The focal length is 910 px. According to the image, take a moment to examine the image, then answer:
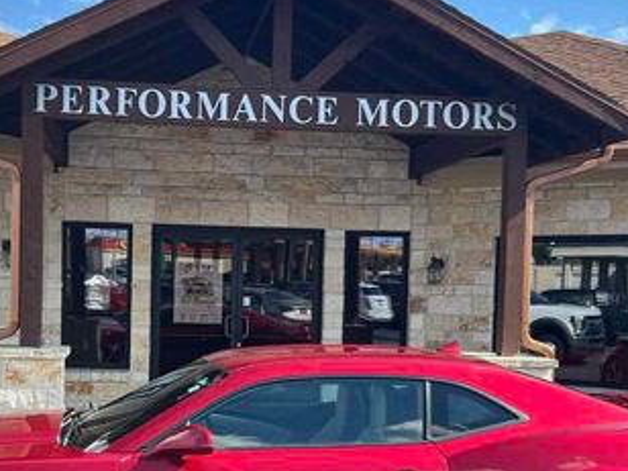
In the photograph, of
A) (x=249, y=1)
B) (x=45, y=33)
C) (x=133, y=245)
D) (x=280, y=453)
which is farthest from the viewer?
(x=133, y=245)

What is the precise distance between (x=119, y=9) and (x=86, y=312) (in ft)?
13.7

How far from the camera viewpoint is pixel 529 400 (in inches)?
167

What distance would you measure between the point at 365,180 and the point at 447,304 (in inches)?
65.6

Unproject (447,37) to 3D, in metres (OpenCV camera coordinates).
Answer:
(0.99, -1.48, 7.18)

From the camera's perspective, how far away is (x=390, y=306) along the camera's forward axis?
412 inches

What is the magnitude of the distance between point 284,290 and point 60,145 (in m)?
2.90

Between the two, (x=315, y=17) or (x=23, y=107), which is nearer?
(x=23, y=107)

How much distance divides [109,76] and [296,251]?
2925mm

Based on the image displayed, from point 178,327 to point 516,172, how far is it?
13.7 feet

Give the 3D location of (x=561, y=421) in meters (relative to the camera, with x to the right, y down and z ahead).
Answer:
(1.12, 0.85, 4.20)

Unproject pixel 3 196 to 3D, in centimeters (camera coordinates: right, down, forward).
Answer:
(-342, -43, 979)

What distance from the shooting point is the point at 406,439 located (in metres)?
4.03

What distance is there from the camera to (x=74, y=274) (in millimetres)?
9925

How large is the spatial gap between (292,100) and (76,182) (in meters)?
3.79

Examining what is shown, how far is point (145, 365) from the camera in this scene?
32.1 feet

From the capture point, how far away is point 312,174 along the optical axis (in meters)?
10.3

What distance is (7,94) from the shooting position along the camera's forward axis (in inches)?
297

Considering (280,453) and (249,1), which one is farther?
(249,1)

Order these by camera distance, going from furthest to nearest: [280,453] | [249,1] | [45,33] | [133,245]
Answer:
[133,245] → [249,1] → [45,33] → [280,453]

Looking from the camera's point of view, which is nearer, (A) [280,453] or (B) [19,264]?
(A) [280,453]

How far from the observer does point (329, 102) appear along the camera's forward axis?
708 centimetres

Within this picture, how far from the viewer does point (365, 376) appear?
4168 mm
